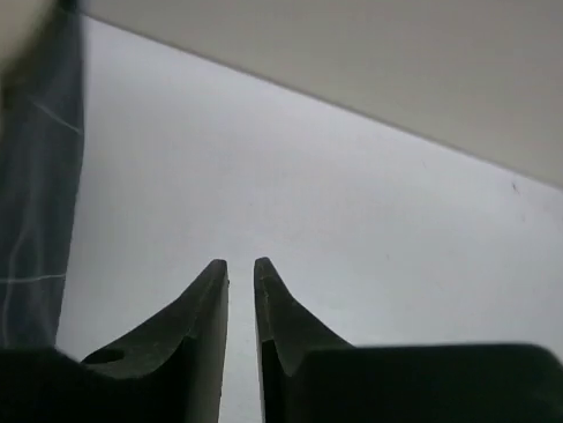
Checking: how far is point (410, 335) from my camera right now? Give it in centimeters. I'd estimate 53.6 centimeters.
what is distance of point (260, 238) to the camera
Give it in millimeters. It's about 528 millimeters away.
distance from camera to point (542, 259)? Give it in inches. 24.0 inches.
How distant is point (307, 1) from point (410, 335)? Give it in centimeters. Looks like 38.2 centimeters.
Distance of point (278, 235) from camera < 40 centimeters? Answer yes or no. no
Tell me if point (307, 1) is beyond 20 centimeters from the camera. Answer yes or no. yes
